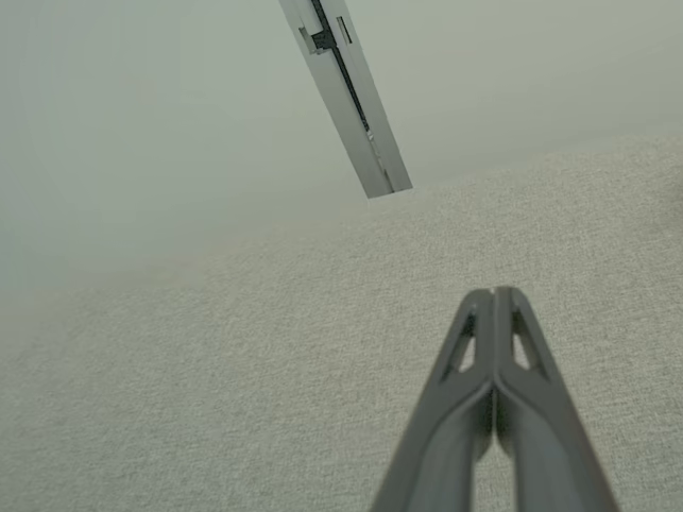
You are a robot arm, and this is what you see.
Q: Is the surface at (97, 339) farther from the camera than the surface at (103, 72)? (yes/no)
A: no
Q: Estimate how far from the lens the surface at (605, 294) is. (Unit: meters) Reply in plain English.
A: Its depth is about 0.265 m.
Q: Say the depth of the surface at (81, 51). (Unit: meters) Reply in plain English.
A: I'd say 0.835 m.
Q: Estimate, in the real 3D scene, the distance from the surface at (24, 157) to the surface at (605, 294). (Unit: meters) Reply in plain English.
A: Somewhere around 0.954 m.
Q: The surface at (284, 120) is how far from the camera, in meters? Reply in plain English.
A: I'd estimate 0.819 m.
Q: Depth reading at the surface at (24, 157), in meters? Reply in plain English.
A: I'd say 0.960 m.
